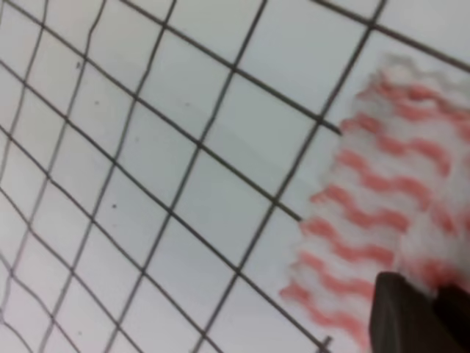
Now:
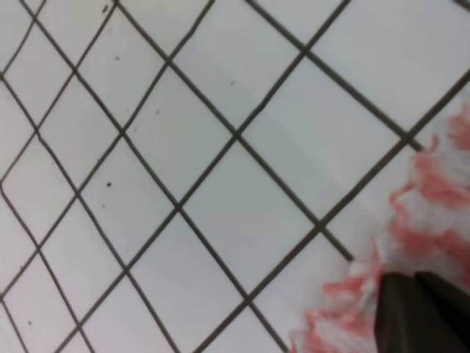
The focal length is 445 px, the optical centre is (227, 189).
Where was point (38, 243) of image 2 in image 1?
[71, 266]
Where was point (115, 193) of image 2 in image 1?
[121, 213]
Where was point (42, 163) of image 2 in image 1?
[59, 201]
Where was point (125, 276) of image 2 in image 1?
[144, 277]
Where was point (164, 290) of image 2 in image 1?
[175, 279]
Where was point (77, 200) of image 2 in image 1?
[93, 225]
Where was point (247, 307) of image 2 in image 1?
[239, 277]
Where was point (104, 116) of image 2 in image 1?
[97, 152]
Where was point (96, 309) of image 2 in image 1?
[127, 307]
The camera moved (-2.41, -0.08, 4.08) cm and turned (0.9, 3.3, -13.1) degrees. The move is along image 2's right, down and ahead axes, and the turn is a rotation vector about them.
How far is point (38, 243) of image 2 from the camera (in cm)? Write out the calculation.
Same point in image 1: (71, 266)
Lens distortion: small
With the camera's turn undone = (71, 266) rotated by (-0.9, -3.3, 13.1) degrees = (27, 234)
Shift in x = 27 - 38 = -11 px
Pixels from centre = 27 - 227 = -200 px
Depth = (focal length * move right - pixels from centre * move ahead) / shift = (445 * (-2.41) - (-200) * 4.08) / (-11) = (-1072.45 - (-816)) / (-11) = -256.45 / (-11) = 23.3 cm
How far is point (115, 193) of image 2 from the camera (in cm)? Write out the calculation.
Same point in image 1: (121, 213)
Lens distortion: small
With the camera's turn undone = (121, 213) rotated by (-0.9, -3.3, 13.1) degrees = (90, 192)
Shift in x = 90 - 115 = -25 px
Pixels from centre = 90 - 227 = -137 px
Depth = (focal length * move right - pixels from centre * move ahead) / shift = (445 * (-2.41) - (-137) * 4.08) / (-25) = (-1072.45 - (-558.96)) / (-25) = -513.49 / (-25) = 20.5 cm
